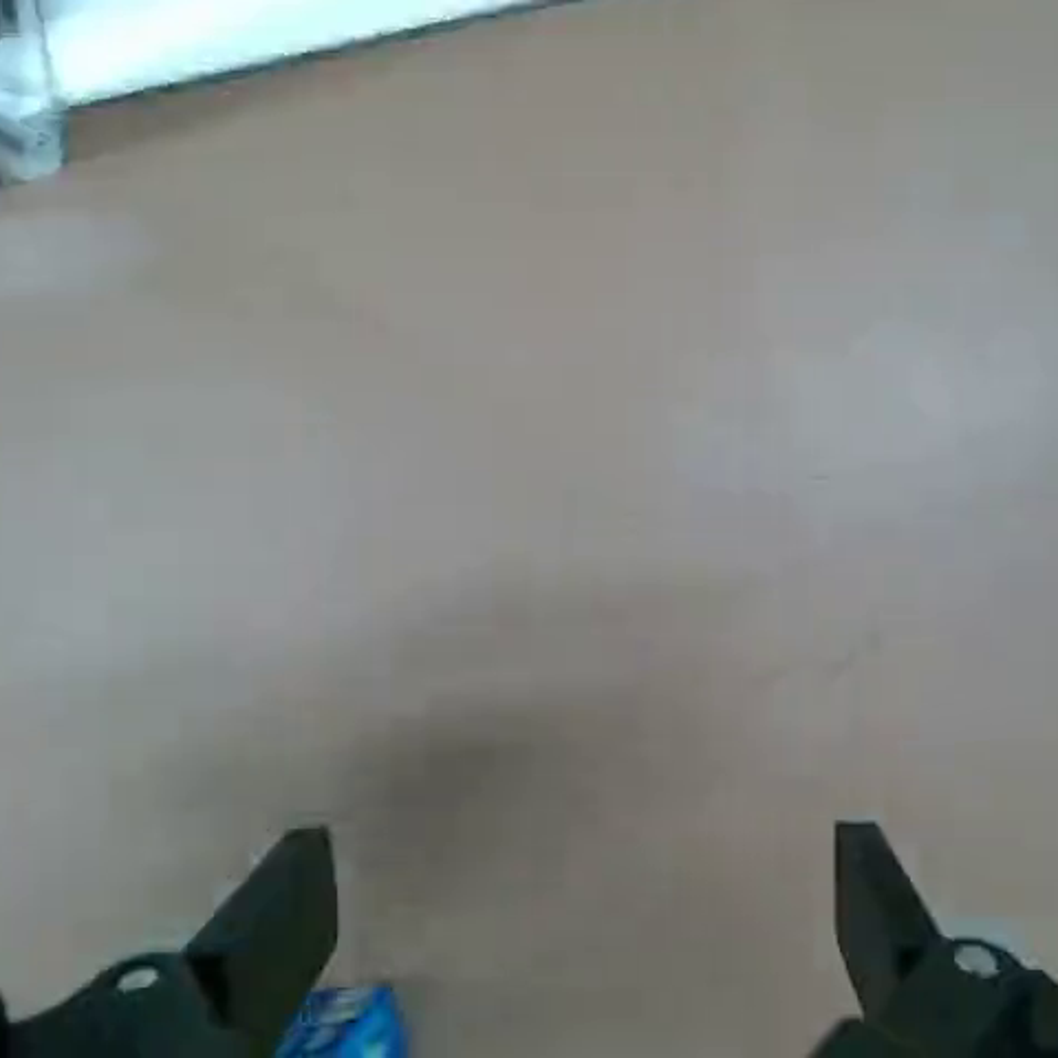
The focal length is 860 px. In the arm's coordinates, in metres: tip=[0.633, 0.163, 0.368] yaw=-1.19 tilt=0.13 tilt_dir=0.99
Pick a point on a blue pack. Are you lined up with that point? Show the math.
Blue pack: pixel (344, 1023)
Where the gripper would land: (672, 618)
Gap right in the picture ≈ -0.189 m
Gap up in the picture ≈ -0.232 m
Picture right, in the arm's axes = (cos(yaw), sin(yaw)) = (cos(-1.19), sin(-1.19)) = (0.372, -0.928)
Picture up, in the arm's axes = (-sin(yaw), cos(yaw)) = (0.928, 0.372)
Move = gap right × picture right + gap up × picture up = -0.189 × (0.372, -0.928) + (-0.232) × (0.928, 0.372) = (-0.286, 0.089) m
New position = tip + move = (0.633, 0.163) + (-0.286, 0.089) = (0.347, 0.252) m
Distance to move = √((-0.286)² + 0.089²) = 0.300 m
Lined up (within 0.02 m)? 0.300 ≥ 0.02, so no
